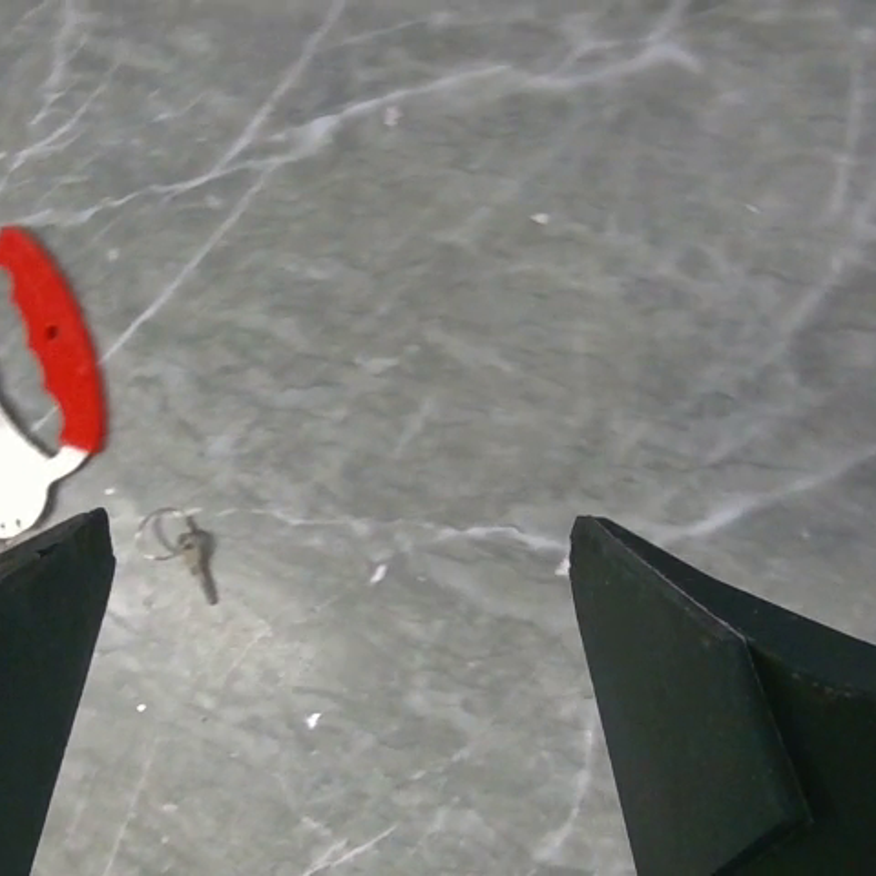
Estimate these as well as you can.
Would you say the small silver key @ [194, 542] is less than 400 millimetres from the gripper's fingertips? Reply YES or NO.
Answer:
YES
